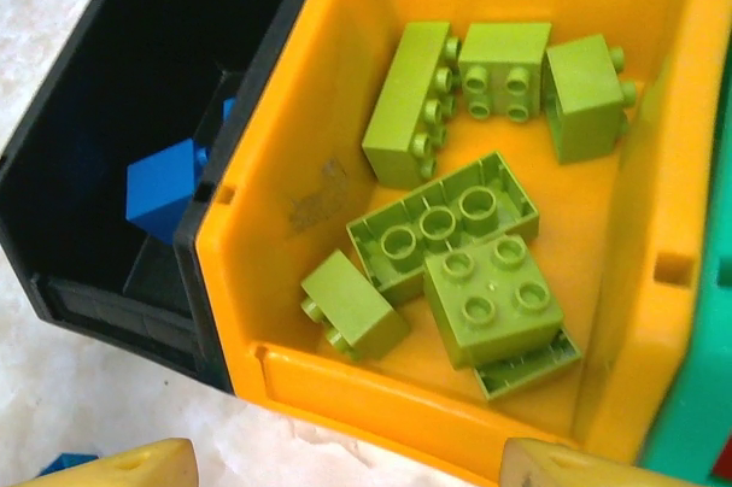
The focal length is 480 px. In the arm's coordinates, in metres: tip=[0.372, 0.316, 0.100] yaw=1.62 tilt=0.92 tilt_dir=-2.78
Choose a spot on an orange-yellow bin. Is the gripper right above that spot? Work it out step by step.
Orange-yellow bin: at (282, 172)
Where the gripper would land: (416, 471)
Offset right in the picture ≈ -0.030 m
Offset up in the picture ≈ 0.089 m
Picture right, in the arm's axes = (cos(yaw), sin(yaw)) = (cos(1.62), sin(1.62)) = (-0.049, 0.999)
Picture up, in the arm's axes = (-sin(yaw), cos(yaw)) = (-0.999, -0.049)
Move = offset right · picture right + offset up · picture up = -0.030 · (-0.049, 0.999) + 0.089 · (-0.999, -0.049) = (-0.087, -0.034) m
New position = tip + move = (0.372, 0.316) + (-0.087, -0.034) = (0.285, 0.282) m
Distance to move = √((-0.087)² + (-0.034)²) = 0.093 m
Lined up (within 0.02 m)? 0.093 ≥ 0.02, so no
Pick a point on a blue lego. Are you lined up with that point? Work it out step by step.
Blue lego: at (162, 181)
Where the gripper would land: (416, 471)
Offset right in the picture ≈ -0.111 m
Offset up in the picture ≈ 0.127 m
Picture right, in the arm's axes = (cos(yaw), sin(yaw)) = (cos(1.62), sin(1.62)) = (-0.049, 0.999)
Picture up, in the arm's axes = (-sin(yaw), cos(yaw)) = (-0.999, -0.049)
Move = offset right · picture right + offset up · picture up = -0.111 · (-0.049, 0.999) + 0.127 · (-0.999, -0.049) = (-0.121, -0.117) m
New position = tip + move = (0.372, 0.316) + (-0.121, -0.117) = (0.251, 0.199) m
Distance to move = √((-0.121)² + (-0.117)²) = 0.168 m
Lined up (within 0.02 m)? 0.168 ≥ 0.02, so no
